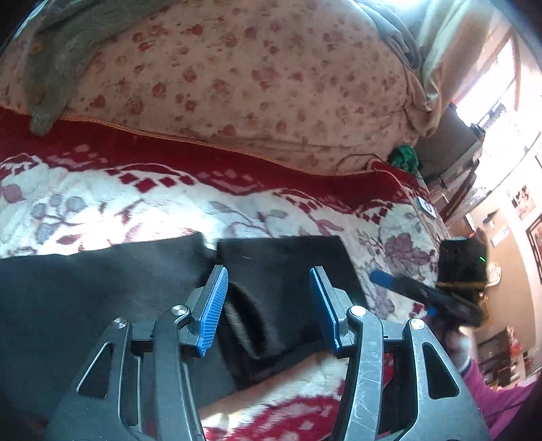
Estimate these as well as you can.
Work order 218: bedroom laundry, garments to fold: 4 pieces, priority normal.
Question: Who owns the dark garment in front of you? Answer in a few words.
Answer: Can't tell from the photo.

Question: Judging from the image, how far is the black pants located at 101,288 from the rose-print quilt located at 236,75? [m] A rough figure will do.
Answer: 0.40

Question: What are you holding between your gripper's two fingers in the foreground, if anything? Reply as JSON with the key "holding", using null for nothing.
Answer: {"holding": null}

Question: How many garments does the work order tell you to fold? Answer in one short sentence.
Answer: The work order lists 4 pieces to fold.

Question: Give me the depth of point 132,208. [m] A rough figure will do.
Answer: 0.20

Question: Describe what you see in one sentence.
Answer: A dark garment that looks like a pair of pants lies partly folded on a floral bed cover, with an open blue-tipped gripper in front of it and a person's hand with another gripper at the right.

